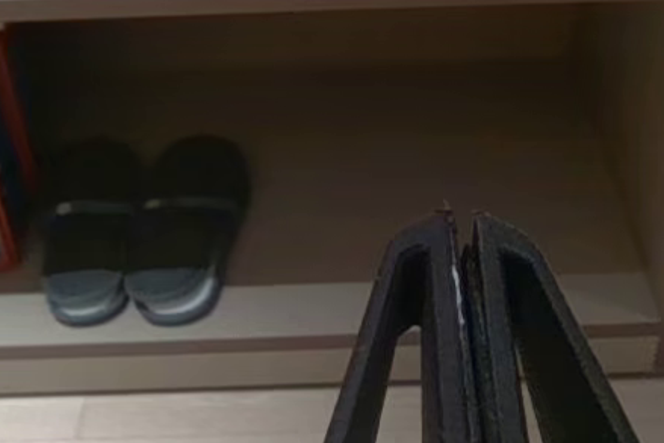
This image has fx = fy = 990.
The slipper at pixel (x=198, y=176): how wide, in centimeters? A rough figure will do. ~10 cm.
From the camera, how far is the slipper at pixel (x=198, y=176), in centimeters? A rough figure will do. ~106 cm.
